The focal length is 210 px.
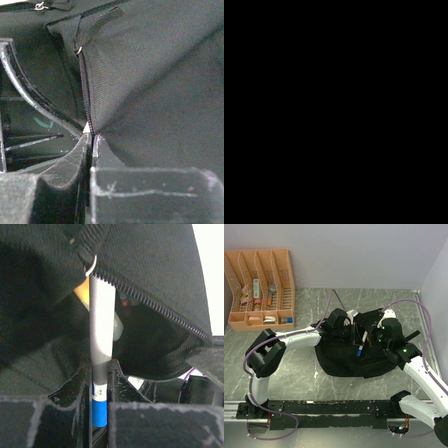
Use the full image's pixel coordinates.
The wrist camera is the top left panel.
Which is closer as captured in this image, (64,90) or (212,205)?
(212,205)

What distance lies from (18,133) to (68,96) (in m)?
0.11

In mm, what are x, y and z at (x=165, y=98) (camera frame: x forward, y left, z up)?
(230, -57, 15)

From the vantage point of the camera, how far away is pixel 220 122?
24.6 centimetres

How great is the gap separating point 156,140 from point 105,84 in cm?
8.9

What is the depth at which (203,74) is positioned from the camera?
253mm

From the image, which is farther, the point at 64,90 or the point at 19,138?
the point at 64,90

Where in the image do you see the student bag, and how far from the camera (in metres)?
(186, 93), 0.242 metres

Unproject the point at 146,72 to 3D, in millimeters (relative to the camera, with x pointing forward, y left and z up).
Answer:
(192, -30, 35)

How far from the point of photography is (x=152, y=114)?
22.3 centimetres

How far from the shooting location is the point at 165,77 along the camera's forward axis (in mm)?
230

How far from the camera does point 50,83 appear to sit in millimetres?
267

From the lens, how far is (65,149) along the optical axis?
0.626ft

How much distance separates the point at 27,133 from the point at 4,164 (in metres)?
0.03

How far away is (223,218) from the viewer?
30 mm

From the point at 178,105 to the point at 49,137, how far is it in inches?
5.54

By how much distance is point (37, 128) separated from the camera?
0.572ft

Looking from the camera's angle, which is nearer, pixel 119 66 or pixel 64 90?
pixel 119 66
